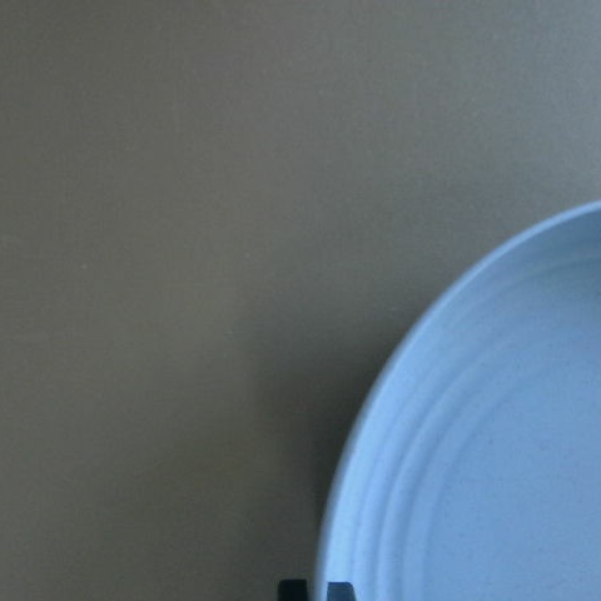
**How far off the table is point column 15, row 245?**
0.000 m.

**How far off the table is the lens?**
0.175 m.

